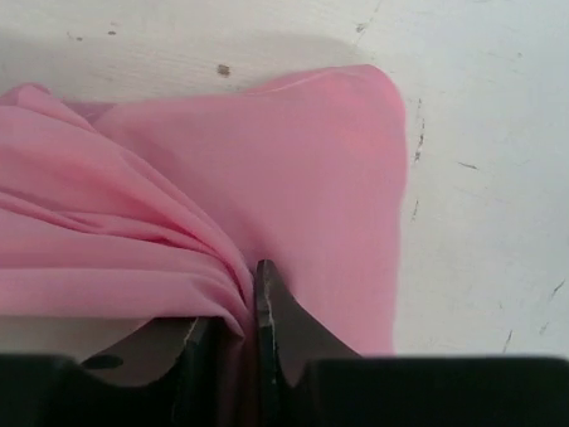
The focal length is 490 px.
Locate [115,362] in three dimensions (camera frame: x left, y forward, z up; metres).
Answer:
(0.026, 0.073, -0.022)

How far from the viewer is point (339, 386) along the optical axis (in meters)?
0.034

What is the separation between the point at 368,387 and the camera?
0.033 meters

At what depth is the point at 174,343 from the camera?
0.084 m

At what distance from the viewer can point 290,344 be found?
85 millimetres

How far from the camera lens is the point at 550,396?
0.110ft

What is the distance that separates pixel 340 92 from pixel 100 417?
0.192 metres

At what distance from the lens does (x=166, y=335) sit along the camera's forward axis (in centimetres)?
8.8

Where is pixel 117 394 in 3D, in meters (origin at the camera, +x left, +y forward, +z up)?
(0.015, 0.044, -0.016)

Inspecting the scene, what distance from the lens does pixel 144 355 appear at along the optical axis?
77 millimetres

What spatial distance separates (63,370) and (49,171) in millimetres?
120

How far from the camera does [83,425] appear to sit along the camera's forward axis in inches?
1.55

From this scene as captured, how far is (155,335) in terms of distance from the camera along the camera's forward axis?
88 mm

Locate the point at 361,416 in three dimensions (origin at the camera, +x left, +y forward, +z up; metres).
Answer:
(-0.005, 0.032, -0.013)

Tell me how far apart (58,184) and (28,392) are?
121mm
